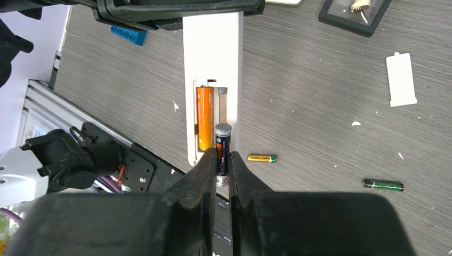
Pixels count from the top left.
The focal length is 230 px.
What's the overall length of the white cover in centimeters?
6.5 centimeters
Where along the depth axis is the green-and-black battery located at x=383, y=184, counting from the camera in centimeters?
28.8 centimeters
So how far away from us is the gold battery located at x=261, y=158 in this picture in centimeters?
34.5 centimeters
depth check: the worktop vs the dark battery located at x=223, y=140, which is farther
The worktop
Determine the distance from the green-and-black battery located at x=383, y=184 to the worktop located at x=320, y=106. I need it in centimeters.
12.6 centimeters
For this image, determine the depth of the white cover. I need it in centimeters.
27.8 centimeters
